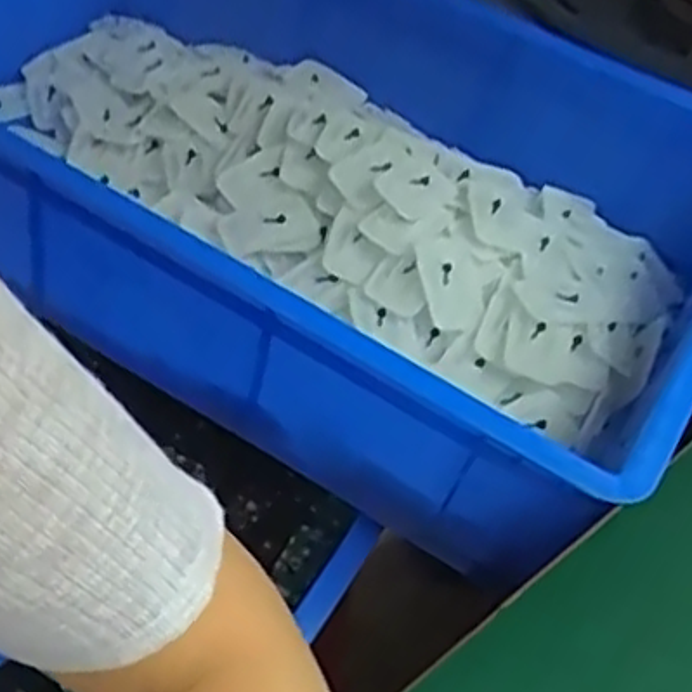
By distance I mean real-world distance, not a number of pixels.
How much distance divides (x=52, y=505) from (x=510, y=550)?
0.39 meters

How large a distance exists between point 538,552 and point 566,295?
7.87 inches

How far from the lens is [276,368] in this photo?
1.985 ft

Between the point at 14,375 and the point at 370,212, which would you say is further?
the point at 370,212

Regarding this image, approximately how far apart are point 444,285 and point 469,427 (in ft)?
0.54

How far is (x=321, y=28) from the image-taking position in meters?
0.84

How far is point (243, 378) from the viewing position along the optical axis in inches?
24.71

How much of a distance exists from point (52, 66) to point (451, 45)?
12.76 inches

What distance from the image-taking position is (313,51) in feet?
2.80

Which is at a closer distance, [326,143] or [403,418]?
[403,418]

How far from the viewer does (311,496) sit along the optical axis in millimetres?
745

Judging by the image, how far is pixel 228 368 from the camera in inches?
24.75

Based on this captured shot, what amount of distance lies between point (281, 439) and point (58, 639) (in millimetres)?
367

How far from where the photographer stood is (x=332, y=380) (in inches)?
23.00

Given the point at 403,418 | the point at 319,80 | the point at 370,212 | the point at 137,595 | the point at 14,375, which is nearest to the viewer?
the point at 14,375

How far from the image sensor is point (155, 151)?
759 mm

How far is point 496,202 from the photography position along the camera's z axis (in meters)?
0.73

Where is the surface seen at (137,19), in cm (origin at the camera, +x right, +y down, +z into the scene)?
(-18.3, -28.1, 88.6)

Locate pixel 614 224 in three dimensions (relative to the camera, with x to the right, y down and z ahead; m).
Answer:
(0.205, -0.090, 0.818)

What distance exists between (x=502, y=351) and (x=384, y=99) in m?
0.27

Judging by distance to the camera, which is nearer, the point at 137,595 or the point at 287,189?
the point at 137,595

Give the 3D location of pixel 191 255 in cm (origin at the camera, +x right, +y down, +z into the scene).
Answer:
(-9.2, -5.3, 58.7)

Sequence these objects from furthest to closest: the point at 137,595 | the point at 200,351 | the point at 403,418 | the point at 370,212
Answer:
the point at 370,212
the point at 200,351
the point at 403,418
the point at 137,595
